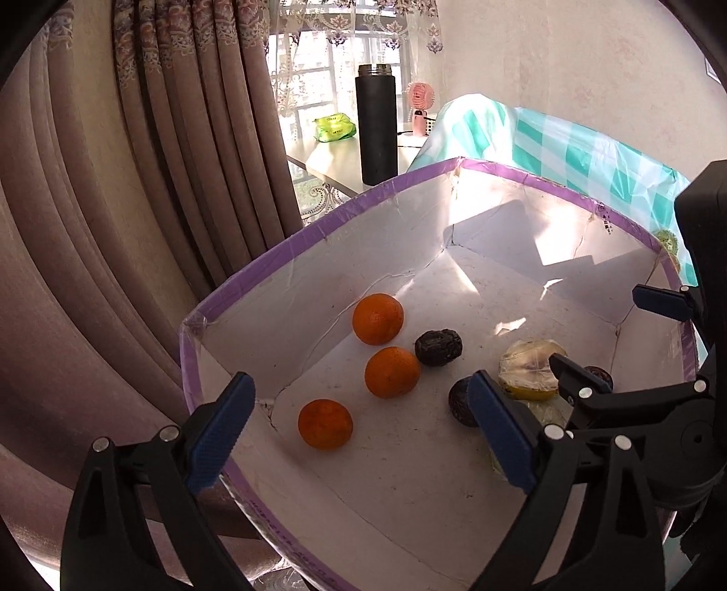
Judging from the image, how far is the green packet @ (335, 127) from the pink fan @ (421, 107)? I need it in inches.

11.0 inches

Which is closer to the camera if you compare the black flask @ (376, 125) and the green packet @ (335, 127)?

The black flask

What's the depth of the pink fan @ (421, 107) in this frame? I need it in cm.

66.3 centimeters

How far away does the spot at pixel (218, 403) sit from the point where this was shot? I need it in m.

0.080 meters

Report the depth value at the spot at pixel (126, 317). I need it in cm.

22.8 centimeters

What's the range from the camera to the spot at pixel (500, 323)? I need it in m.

0.247 meters

